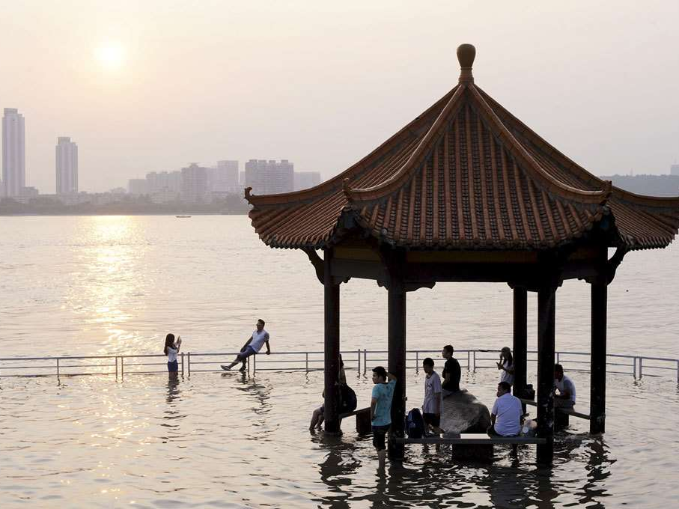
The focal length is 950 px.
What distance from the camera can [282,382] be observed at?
2632 centimetres

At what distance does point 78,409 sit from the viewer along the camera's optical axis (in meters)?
23.0

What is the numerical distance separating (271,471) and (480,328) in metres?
47.1

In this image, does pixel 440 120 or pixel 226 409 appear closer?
pixel 440 120

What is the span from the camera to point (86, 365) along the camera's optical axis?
89.7 ft

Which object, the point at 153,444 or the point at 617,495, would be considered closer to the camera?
the point at 617,495

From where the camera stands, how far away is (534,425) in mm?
17582

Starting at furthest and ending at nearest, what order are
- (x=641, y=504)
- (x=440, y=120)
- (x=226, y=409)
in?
1. (x=226, y=409)
2. (x=440, y=120)
3. (x=641, y=504)

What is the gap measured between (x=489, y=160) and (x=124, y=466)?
8.91 m

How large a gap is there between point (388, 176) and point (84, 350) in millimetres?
35529

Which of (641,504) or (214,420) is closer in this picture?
(641,504)

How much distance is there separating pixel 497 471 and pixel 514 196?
4943 millimetres

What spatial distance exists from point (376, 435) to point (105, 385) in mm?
11555

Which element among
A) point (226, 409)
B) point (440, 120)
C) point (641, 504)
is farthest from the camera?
point (226, 409)

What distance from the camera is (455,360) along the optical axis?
19.4 metres

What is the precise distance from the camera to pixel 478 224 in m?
16.5

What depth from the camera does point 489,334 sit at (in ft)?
194

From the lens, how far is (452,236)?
53.0ft

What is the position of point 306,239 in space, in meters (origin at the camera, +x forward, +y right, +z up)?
(17.54, -0.61, 0.27)

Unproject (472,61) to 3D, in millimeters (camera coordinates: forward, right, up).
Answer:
(19265, 2693, 3917)

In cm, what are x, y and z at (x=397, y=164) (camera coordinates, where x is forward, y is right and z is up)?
(1878, 116, 179)

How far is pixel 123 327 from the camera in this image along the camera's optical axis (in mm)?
63494

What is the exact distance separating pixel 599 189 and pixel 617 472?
18.1 feet
